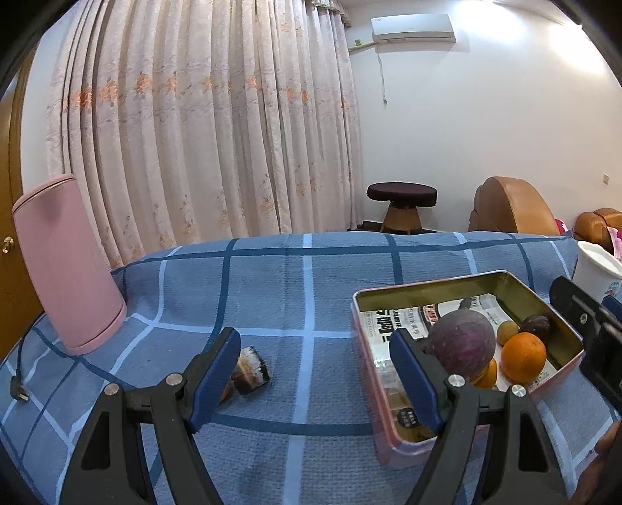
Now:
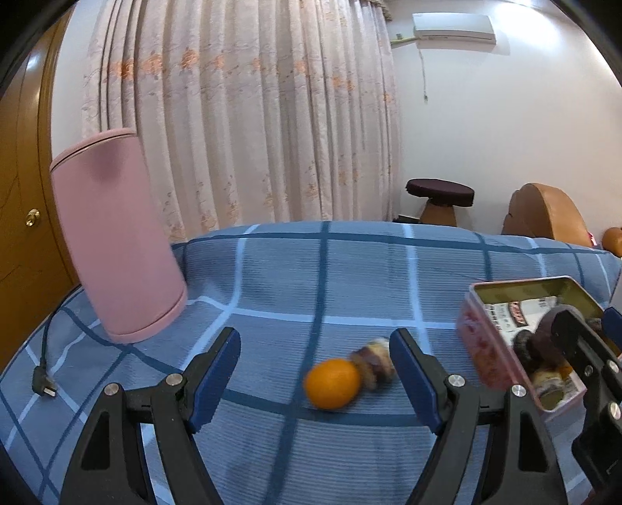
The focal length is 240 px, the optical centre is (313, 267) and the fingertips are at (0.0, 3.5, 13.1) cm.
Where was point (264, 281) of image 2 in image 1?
[179, 298]
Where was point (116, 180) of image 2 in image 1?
[59, 220]
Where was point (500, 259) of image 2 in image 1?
[414, 260]
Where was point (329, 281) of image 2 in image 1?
[230, 295]
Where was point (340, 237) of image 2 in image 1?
[242, 254]
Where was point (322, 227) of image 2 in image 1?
[228, 244]
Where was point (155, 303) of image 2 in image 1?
[96, 321]
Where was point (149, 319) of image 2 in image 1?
[92, 334]
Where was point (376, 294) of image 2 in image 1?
[272, 306]
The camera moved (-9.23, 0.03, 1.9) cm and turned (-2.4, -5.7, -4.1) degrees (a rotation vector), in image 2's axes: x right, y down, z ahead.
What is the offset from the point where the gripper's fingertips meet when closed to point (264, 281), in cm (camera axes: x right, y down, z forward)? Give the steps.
Match in image 1: (179, 298)
Lens distortion: too large to triangulate
Depth by eye ≈ 27.9 cm
Right of the camera = (x - centre x) · depth / focal length = (264 - 313) · 27.9 / 240 = -5.7 cm
Down from the camera = (y - centre y) · depth / focal length = (281 - 267) · 27.9 / 240 = 1.6 cm
From the fingertips = (right, down, depth) - fingertips = (-5.7, 1.6, 27.9) - (0.0, 3.5, 13.1) = (-5.7, -1.9, 14.8) cm
Between the fingers? no
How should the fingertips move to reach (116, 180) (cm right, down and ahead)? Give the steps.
Match in image 1: (59, 220)
Lens distortion: too large to triangulate
Depth by eye ≈ 16.2 cm
Right of the camera ≈ -19.2 cm
Down from the camera ≈ -8.6 cm
From the fingertips = (right, down, depth) - fingertips = (-19.2, -8.6, 16.2) - (0.0, 3.5, 13.1) = (-19.2, -12.1, 3.1) cm
Between the fingers? no
